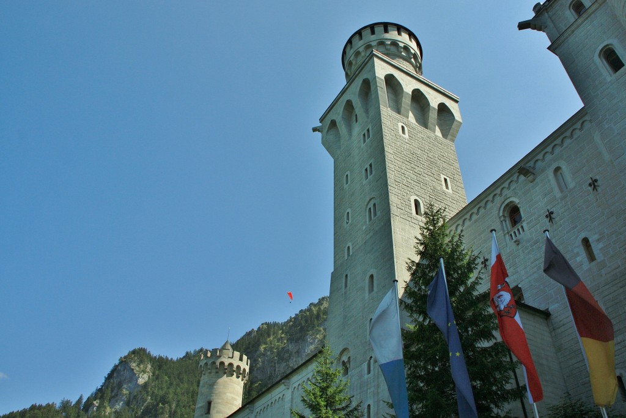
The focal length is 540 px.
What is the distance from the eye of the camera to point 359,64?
31.2m

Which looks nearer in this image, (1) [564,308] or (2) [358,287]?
(1) [564,308]

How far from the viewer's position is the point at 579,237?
53.1 feet

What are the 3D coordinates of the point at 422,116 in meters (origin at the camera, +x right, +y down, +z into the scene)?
(6.15, -5.20, 30.19)

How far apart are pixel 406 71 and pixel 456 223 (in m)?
11.8

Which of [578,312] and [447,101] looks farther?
[447,101]

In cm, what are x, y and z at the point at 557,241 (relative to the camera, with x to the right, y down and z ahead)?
(772, 102, 1694)

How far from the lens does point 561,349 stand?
14.8 m

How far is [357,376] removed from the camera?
65.1 feet

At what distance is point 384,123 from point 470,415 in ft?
60.9

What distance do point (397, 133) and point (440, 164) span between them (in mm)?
2846

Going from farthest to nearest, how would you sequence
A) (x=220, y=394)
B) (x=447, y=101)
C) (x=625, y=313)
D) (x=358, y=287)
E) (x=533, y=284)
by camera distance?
(x=220, y=394)
(x=447, y=101)
(x=358, y=287)
(x=533, y=284)
(x=625, y=313)

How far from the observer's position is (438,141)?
29.2 metres

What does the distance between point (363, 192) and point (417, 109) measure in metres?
7.52

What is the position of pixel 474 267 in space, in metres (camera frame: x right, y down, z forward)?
(4.26, 1.53, 14.10)

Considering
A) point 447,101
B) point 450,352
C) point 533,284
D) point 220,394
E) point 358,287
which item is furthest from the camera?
point 220,394

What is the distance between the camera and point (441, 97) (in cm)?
3123

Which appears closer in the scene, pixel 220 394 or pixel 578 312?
pixel 578 312

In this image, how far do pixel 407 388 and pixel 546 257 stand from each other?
455 centimetres

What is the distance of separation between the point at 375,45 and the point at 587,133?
19334 mm

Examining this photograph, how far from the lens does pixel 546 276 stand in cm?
1670

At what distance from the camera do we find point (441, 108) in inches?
1224

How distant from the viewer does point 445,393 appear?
40.5 ft
